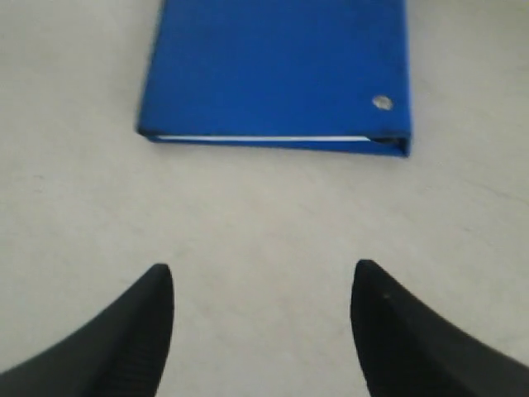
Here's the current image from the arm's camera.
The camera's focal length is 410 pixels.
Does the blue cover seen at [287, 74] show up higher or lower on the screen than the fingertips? higher
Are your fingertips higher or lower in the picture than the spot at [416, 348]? higher
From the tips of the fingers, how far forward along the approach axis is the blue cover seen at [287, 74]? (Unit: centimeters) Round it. 13 centimeters
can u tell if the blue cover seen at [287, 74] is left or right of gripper right
